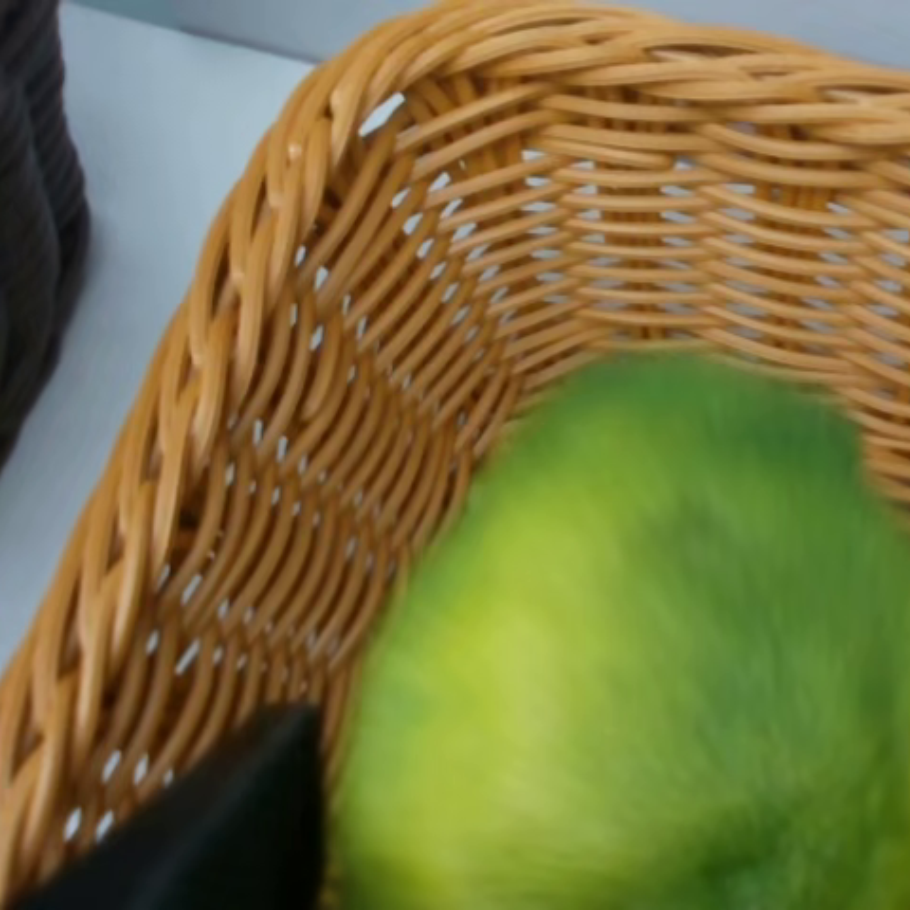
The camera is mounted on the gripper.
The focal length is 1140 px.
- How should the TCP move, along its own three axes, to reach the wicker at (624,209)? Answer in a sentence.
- Move the gripper 0.000 meters left, 0.040 meters up and 0.097 meters forward.
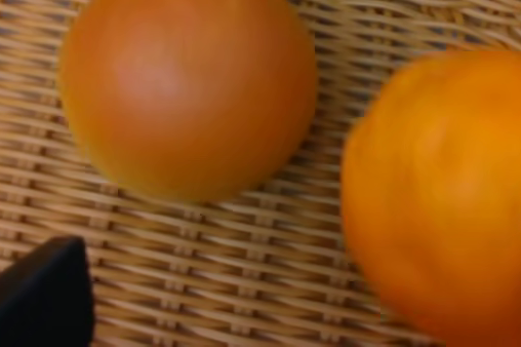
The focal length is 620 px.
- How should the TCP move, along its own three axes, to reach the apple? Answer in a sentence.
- Move the gripper 0.036 meters left, 0.022 meters up and 0.045 meters forward.
